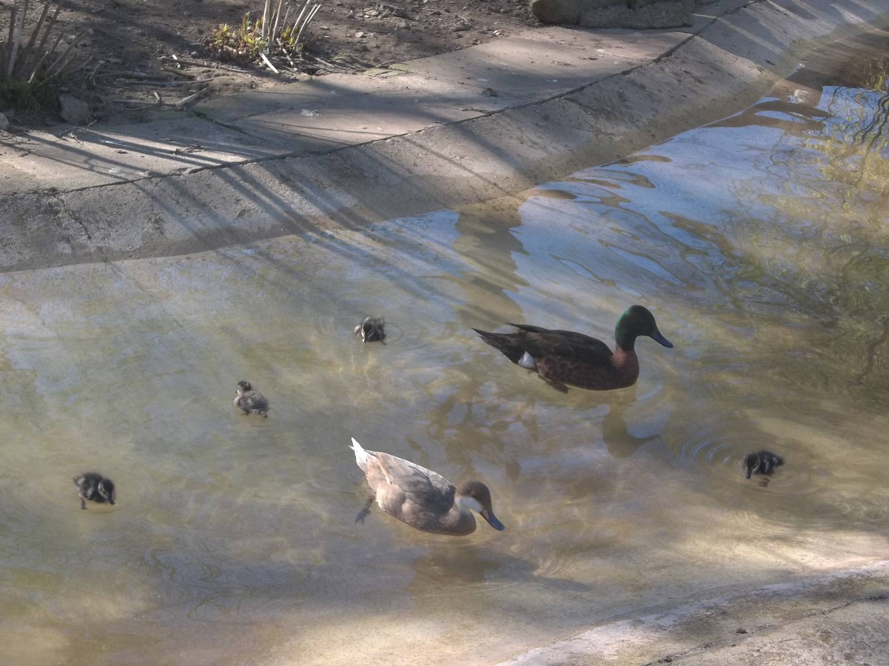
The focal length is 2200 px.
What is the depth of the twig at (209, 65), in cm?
531.9
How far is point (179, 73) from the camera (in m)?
5.247
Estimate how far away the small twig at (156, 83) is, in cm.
517.3
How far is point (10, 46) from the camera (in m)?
5.111
